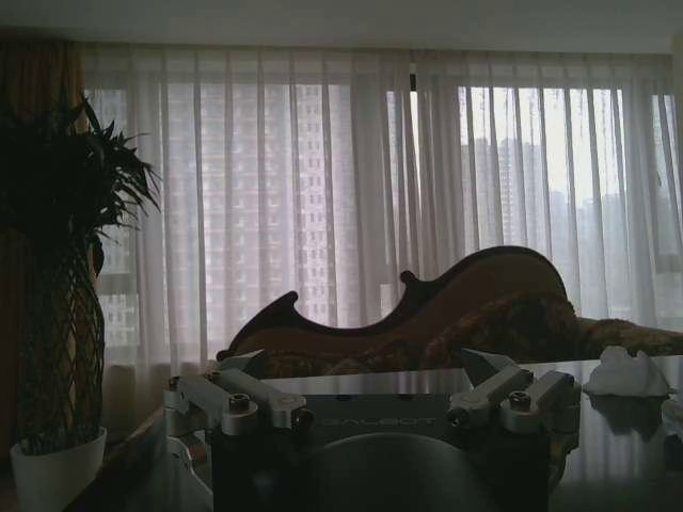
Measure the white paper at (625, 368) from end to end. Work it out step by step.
Physical size ≈ 6.0 cm
Opposite edges: (625, 395), (626, 351)
Size in the image = √((626 - 625)² + (395 - 351)²) = 44 px
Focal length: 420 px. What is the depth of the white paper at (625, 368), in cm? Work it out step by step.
Depth = focal length · physical size / size in the image = 420 · 6.0 / 44 = 57.3 cm
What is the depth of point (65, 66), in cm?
228.0
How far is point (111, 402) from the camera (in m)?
2.39
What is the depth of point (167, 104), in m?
2.46
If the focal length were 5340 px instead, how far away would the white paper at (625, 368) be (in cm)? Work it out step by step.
Depth = focal length · physical size / size in the image = 5340 · 6.0 / 44 = 728.2 cm
